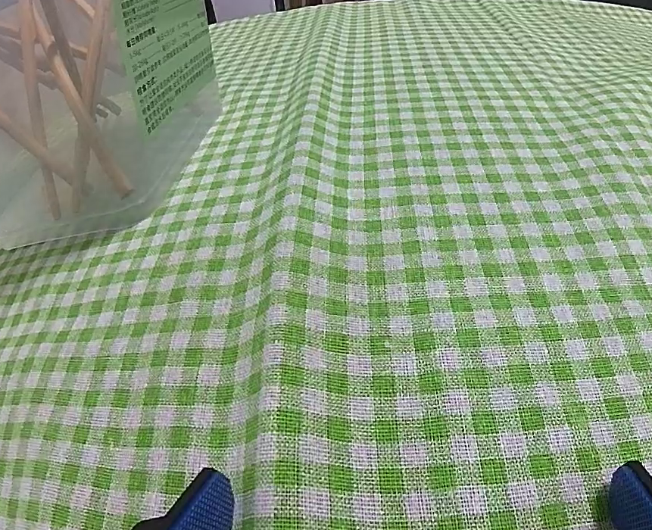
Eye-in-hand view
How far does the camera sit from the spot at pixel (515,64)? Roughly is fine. about 290 mm
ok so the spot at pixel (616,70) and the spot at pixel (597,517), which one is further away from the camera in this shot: the spot at pixel (616,70)
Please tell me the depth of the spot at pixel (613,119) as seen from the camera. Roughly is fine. about 225 mm
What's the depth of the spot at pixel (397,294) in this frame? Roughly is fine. about 154 mm
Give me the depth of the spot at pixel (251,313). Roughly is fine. about 157 mm
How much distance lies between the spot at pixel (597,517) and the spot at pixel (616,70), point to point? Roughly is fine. about 323 mm
